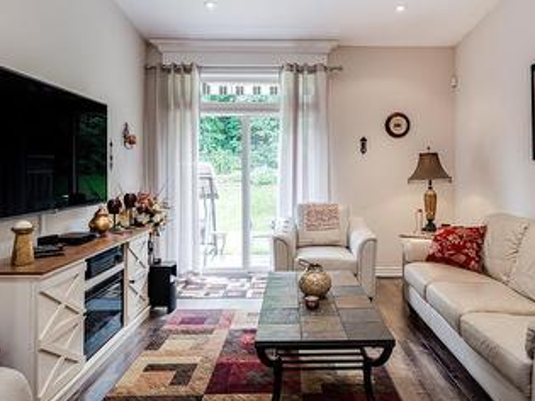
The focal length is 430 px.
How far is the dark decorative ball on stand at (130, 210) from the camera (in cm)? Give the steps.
Edge pixels: (129, 192), (129, 226)
Physical size: about 29.5 cm
Apparent size = 226 - 192 = 34 px
Distance = focal length * physical size / apparent size = 430 * 29.5 / 34 = 373.1 cm
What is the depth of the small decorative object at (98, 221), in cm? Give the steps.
Edge pixels: (105, 208), (91, 231)
Physical size: about 20.2 cm
Apparent size = sqrt((105 - 91)^2 + (231 - 208)^2) = 27 px
Distance = focal length * physical size / apparent size = 430 * 20.2 / 27 = 321.7 cm
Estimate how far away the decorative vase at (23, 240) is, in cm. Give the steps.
Edge pixels: (22, 220), (22, 266)
Physical size: about 23.8 cm
Apparent size = 266 - 220 = 46 px
Distance = focal length * physical size / apparent size = 430 * 23.8 / 46 = 222.5 cm
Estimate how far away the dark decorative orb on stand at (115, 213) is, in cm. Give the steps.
Edge pixels: (114, 197), (114, 230)
Physical size: about 27.5 cm
Apparent size = 230 - 197 = 33 px
Distance = focal length * physical size / apparent size = 430 * 27.5 / 33 = 358.3 cm
